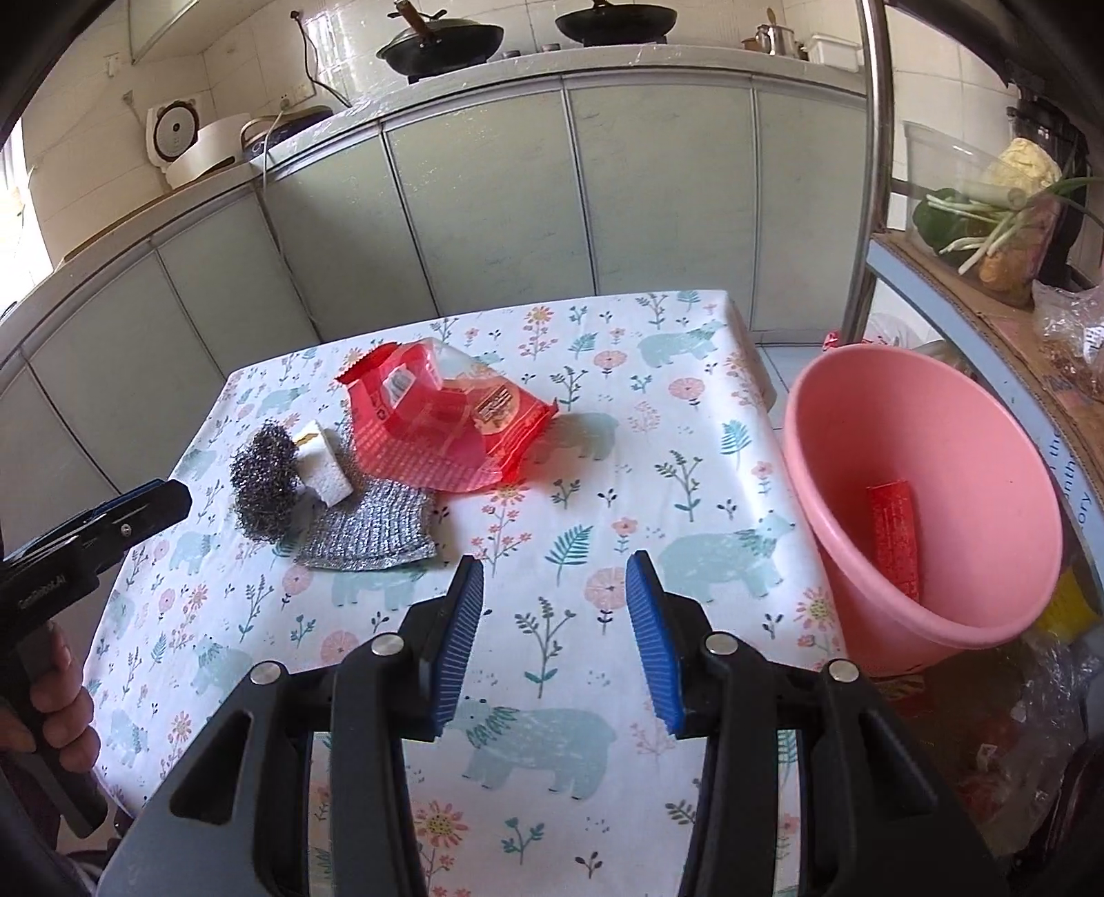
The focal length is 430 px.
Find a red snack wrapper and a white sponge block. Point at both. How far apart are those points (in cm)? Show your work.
Red snack wrapper: at (443, 420), depth ≈ 25.1 cm
White sponge block: at (325, 470), depth ≈ 22.3 cm
Gap in the image plane ≈ 7.3 cm
Depth gap = 25.1 − 22.3 = 2.8 cm
Distance = √(gap in the image plane² + depth gap²) = √(7.3² + 2.8²) = 7.8 cm
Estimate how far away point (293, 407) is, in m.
0.322
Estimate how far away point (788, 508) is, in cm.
17.3
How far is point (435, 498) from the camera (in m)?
0.228
